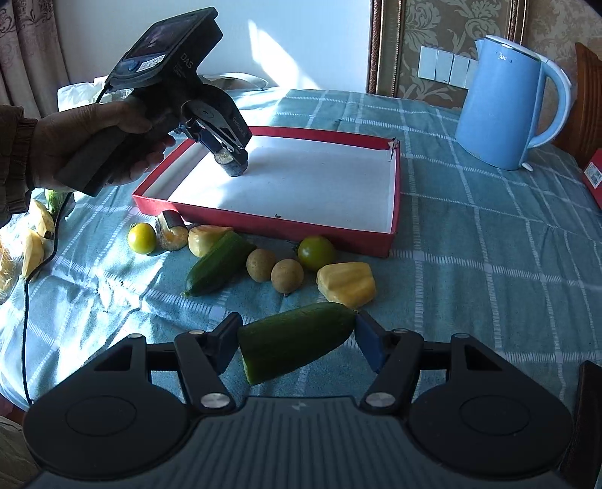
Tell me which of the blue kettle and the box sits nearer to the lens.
the box
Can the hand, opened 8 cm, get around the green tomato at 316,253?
yes
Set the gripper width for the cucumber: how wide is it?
3.4 cm
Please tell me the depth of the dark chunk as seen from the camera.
27.5 cm
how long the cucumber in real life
7.4 cm
